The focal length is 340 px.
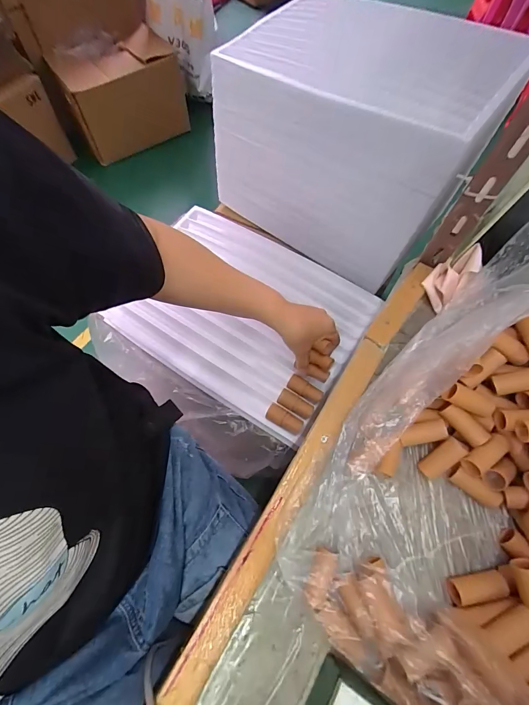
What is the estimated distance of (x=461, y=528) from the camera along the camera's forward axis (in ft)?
1.15

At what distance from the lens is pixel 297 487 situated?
1.083ft

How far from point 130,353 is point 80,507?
486mm

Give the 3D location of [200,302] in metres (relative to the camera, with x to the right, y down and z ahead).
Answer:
(-0.085, -0.065, 0.440)

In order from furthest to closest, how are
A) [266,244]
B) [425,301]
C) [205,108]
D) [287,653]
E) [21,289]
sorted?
[205,108], [266,244], [425,301], [287,653], [21,289]

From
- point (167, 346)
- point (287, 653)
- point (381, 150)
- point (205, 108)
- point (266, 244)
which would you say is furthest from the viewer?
point (205, 108)

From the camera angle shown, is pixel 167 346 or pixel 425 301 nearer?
pixel 425 301

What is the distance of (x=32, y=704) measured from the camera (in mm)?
308

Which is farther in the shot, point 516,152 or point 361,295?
point 361,295

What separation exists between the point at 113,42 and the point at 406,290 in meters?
1.73

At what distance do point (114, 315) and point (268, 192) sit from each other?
1.368 feet

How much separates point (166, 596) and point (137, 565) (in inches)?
1.75

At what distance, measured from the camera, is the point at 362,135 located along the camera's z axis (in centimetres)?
51.5

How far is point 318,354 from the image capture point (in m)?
0.52

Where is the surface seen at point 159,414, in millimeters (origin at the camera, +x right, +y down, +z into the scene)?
(-143, 83, 455)

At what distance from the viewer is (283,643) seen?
303mm

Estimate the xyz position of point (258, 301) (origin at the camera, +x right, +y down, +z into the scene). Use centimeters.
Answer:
(-1.0, -6.9, 45.6)

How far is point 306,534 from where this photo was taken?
0.33 m

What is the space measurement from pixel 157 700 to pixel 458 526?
305mm

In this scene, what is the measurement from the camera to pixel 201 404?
2.072 ft

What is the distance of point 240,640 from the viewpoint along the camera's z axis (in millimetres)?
302

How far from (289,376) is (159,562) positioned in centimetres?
31.2

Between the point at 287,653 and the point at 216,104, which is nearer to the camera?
the point at 287,653
